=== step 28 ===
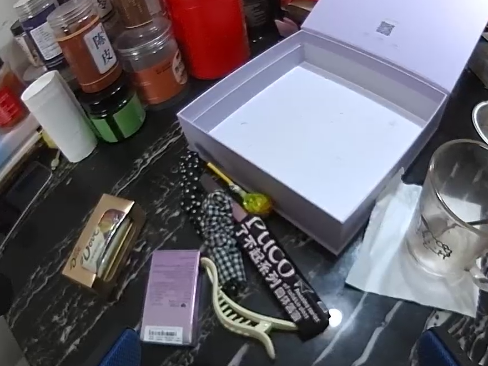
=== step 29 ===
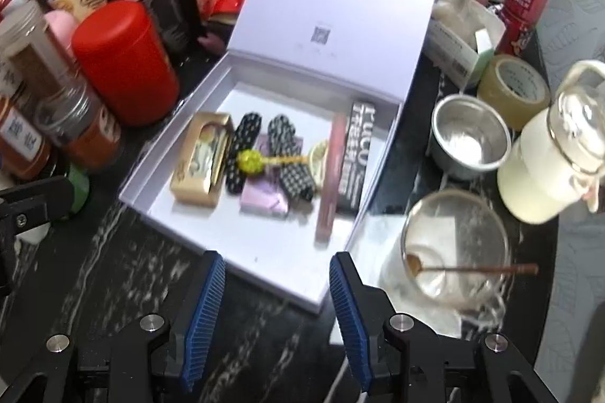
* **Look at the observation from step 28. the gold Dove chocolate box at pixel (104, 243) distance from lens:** 0.306 metres
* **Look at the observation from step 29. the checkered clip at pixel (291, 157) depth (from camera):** 0.319 metres
